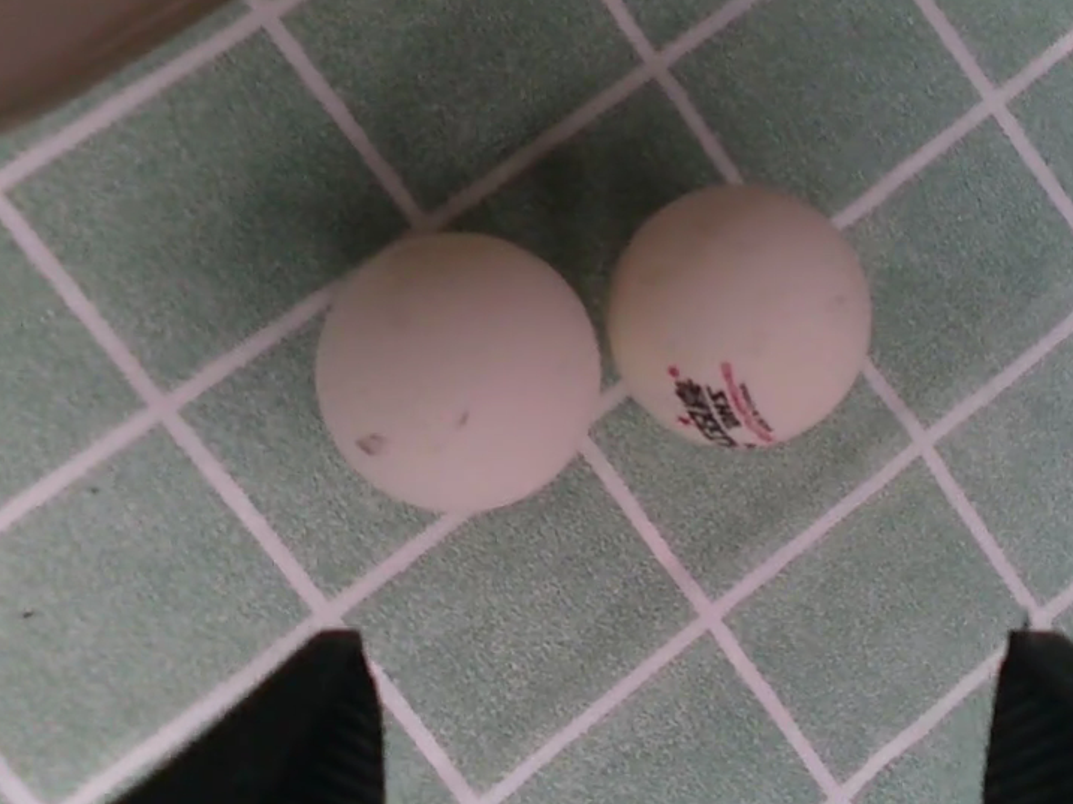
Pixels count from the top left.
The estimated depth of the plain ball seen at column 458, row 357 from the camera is 179mm.
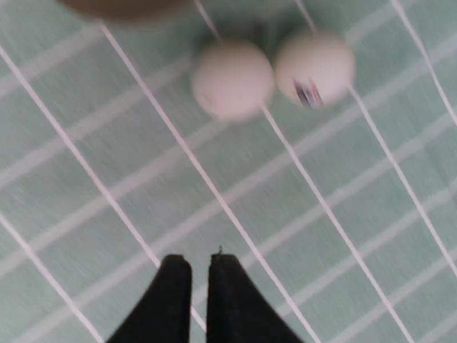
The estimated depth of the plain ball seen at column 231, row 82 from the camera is 262mm.
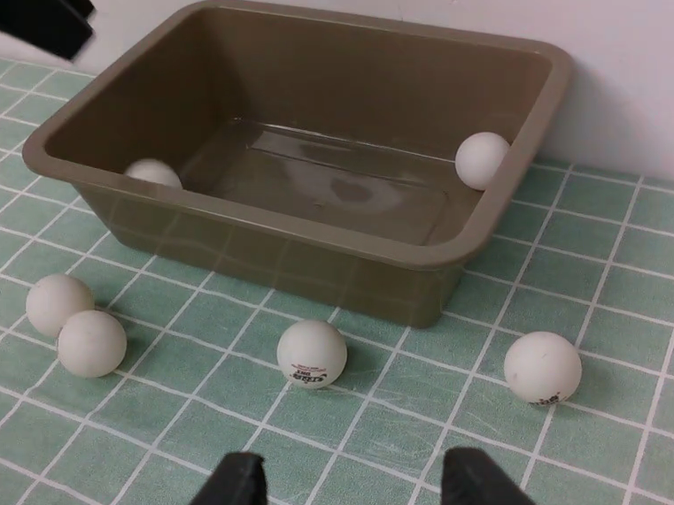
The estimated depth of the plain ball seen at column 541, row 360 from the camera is 424mm.
